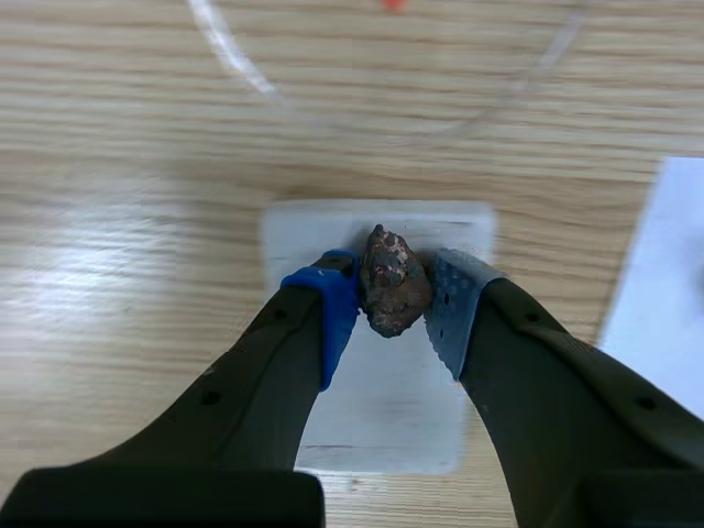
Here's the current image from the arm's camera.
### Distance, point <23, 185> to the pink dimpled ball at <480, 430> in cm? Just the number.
no pink dimpled ball visible

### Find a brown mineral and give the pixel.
<395, 284>

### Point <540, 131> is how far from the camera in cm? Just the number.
10.8

